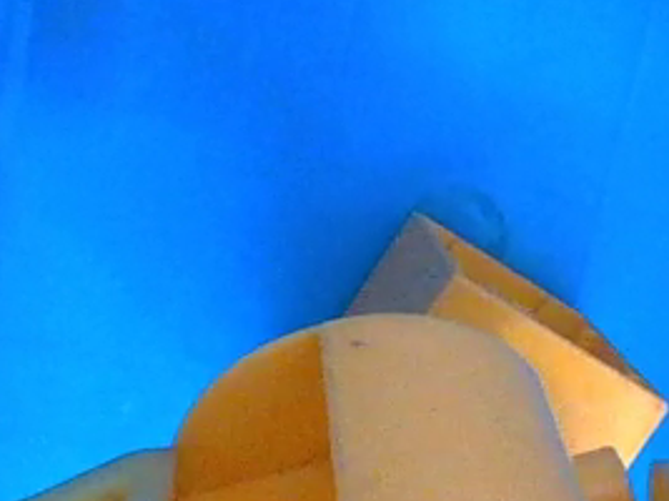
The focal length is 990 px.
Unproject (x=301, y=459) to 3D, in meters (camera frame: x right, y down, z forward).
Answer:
(-0.003, 0.018, 0.086)

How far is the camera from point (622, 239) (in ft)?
0.480

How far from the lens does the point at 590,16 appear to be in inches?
5.41

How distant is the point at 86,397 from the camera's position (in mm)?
147

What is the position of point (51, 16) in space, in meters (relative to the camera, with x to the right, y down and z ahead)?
(-0.038, -0.032, 0.133)

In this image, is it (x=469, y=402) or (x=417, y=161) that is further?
(x=417, y=161)

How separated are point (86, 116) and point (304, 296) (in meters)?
0.040

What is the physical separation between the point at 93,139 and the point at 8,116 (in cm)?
1.2

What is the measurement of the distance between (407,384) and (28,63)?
0.261ft

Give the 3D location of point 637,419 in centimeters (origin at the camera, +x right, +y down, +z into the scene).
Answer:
(3.6, 2.0, 11.6)

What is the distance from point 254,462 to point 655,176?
0.278ft

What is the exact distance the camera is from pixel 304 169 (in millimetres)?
141

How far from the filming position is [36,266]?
5.57 inches

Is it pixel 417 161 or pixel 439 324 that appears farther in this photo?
pixel 417 161

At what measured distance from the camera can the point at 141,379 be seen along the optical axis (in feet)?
0.481

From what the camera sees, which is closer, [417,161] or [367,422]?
[367,422]

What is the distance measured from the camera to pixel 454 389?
8.2 cm

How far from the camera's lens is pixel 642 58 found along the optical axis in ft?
0.458

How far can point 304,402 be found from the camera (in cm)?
8.8

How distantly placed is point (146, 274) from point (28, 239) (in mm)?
17
